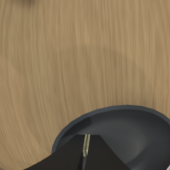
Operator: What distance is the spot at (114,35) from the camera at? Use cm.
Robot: 9.2 cm
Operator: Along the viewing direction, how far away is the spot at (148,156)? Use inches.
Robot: 4.3 in
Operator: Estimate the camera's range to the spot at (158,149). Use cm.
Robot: 10.2 cm
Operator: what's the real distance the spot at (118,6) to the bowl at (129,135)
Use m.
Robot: 0.107 m
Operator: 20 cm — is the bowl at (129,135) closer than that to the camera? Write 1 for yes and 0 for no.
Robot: 1
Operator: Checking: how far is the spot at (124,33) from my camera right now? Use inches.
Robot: 3.6 in
